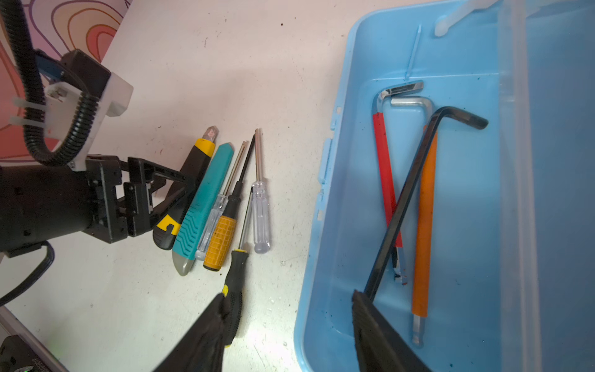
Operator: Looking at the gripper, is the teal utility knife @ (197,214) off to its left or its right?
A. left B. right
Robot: A
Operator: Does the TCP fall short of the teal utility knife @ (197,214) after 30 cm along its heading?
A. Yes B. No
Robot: B
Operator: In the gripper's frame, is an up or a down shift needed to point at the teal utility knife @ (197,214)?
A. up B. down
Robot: B
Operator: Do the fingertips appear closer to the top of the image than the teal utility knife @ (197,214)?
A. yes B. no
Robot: B
